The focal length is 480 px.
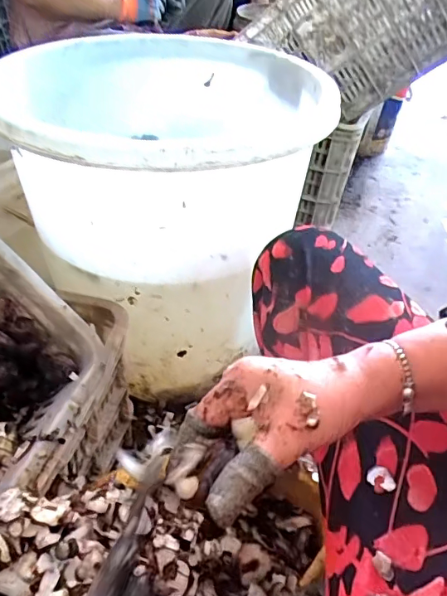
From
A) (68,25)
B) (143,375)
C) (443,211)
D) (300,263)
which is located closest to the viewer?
(300,263)

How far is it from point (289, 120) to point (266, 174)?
27.8 centimetres

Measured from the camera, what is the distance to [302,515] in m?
0.526

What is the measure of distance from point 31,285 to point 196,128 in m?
0.546

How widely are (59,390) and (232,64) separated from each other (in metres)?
0.605

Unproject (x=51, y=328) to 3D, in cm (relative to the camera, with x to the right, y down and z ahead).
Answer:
(-19.3, 3.4, 54.4)

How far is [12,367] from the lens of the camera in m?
0.516

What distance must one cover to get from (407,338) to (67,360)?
14.39 inches

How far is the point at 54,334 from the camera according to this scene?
0.550 m

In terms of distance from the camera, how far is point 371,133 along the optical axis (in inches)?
65.77

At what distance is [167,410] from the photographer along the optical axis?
824 mm

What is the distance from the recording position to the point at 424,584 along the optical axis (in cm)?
31.1

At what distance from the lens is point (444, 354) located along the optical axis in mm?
301

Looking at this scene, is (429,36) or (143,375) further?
(429,36)

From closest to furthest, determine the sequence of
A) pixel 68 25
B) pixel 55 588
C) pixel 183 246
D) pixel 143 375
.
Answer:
pixel 55 588
pixel 183 246
pixel 143 375
pixel 68 25

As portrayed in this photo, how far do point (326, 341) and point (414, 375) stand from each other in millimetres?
119

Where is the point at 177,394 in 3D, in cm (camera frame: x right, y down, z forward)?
(-7.9, 16.5, 82.5)

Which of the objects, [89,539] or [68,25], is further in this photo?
[68,25]

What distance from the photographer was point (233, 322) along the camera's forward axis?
74.4 centimetres

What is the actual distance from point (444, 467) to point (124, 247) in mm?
417

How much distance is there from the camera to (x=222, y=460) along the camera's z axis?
0.290m

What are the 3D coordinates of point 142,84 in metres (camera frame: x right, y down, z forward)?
(-0.147, -0.388, 0.868)

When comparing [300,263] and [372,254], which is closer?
[300,263]
